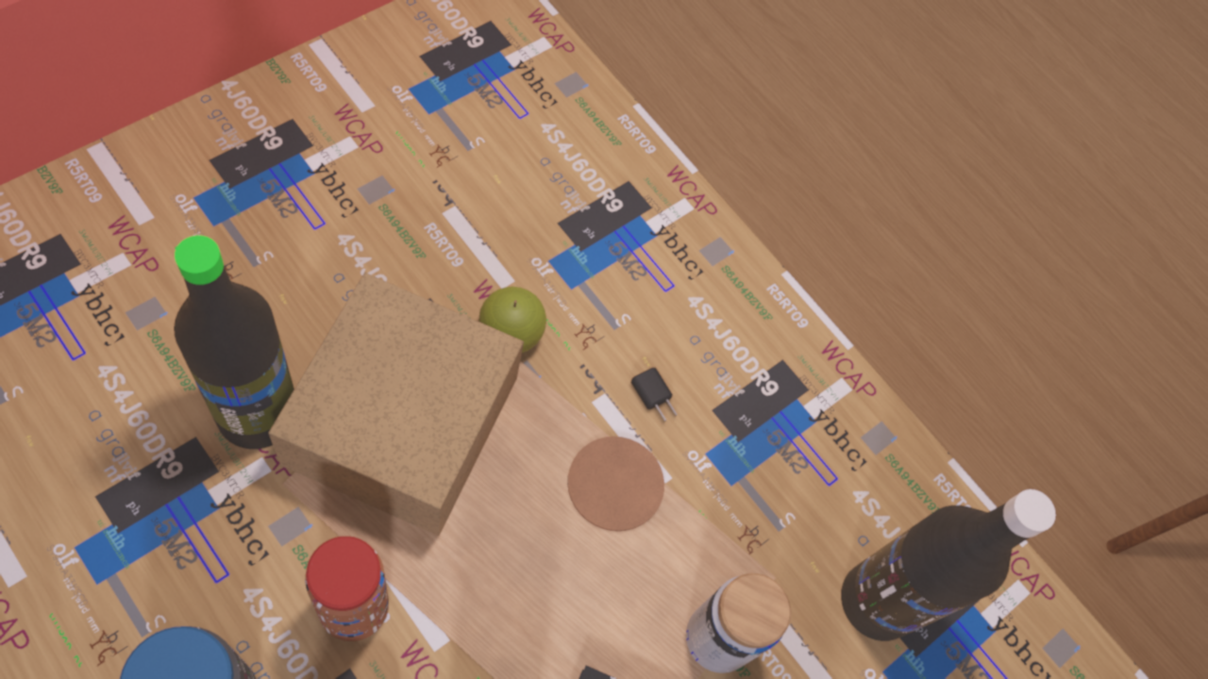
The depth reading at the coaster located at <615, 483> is 1057mm.
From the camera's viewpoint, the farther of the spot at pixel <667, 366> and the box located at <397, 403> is the spot at pixel <667, 366>.
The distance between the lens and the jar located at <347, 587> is 853mm.
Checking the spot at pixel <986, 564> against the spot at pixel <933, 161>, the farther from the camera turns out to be the spot at pixel <933, 161>.
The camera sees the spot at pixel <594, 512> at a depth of 1042mm.
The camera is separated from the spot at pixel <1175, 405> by 2236mm.
